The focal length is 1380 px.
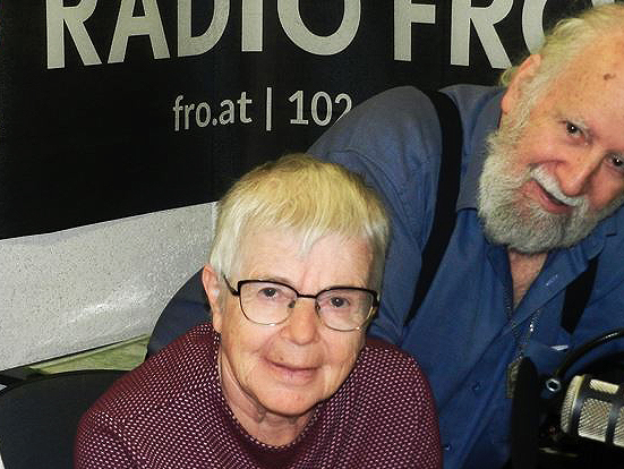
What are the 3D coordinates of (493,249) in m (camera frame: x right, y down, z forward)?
(0.29, 0.02, 2.22)

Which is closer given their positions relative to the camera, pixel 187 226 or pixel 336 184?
pixel 336 184

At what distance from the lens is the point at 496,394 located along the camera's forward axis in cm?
225

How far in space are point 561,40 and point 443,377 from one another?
0.56 metres

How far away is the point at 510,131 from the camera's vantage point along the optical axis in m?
2.14

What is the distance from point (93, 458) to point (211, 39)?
266cm

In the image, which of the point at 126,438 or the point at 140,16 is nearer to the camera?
the point at 126,438

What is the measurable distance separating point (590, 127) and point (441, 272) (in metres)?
0.33

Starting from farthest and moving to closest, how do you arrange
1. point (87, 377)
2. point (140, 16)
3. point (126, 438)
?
point (140, 16) > point (87, 377) > point (126, 438)

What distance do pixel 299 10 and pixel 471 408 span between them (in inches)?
89.8

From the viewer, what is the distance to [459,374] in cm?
222

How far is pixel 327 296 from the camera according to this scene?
1830 millimetres

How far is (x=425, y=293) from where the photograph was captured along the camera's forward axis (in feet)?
7.17

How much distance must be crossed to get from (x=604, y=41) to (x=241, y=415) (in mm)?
778

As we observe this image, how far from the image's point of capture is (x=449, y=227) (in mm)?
2188

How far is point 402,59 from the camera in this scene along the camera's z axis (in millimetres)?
4119

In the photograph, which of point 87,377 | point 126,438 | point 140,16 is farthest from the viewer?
point 140,16

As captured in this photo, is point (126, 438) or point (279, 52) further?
point (279, 52)

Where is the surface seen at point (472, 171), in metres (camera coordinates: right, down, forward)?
(0.25, -0.10, 2.17)

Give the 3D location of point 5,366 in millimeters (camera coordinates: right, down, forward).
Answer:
(-864, 373, 3849)

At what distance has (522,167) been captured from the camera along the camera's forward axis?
2.11m

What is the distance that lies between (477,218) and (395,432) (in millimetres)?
402

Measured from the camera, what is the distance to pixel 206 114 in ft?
14.1
